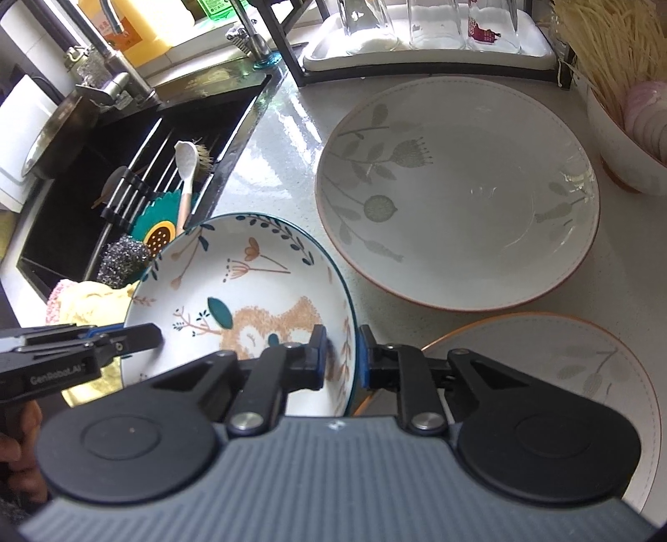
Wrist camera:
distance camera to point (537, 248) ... 0.161 meters.
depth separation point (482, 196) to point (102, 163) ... 0.451 meters.
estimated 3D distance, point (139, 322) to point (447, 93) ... 0.289 meters.
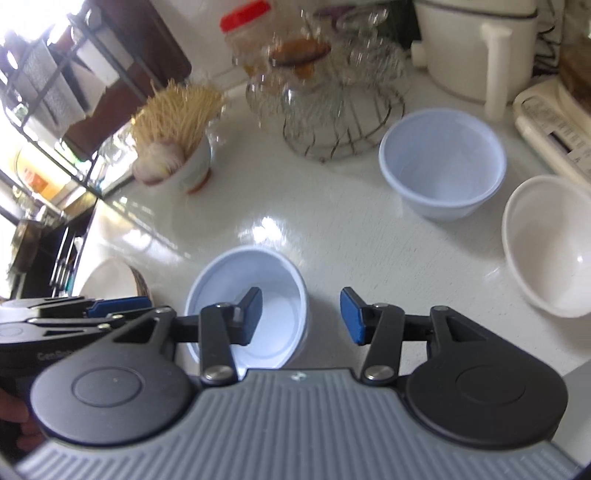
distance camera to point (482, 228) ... 0.213 meters.
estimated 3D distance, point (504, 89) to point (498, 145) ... 0.078 meters.
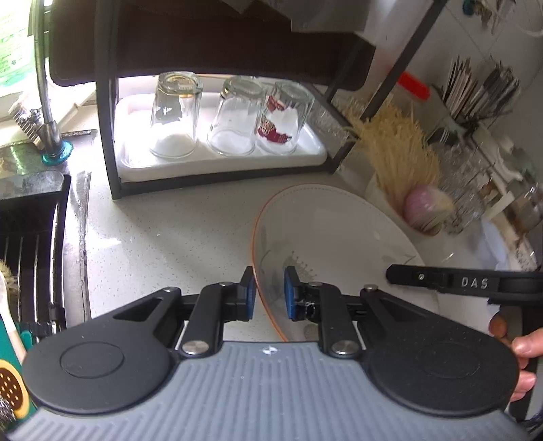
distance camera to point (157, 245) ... 0.214 meters.
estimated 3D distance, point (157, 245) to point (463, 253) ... 0.522 meters.
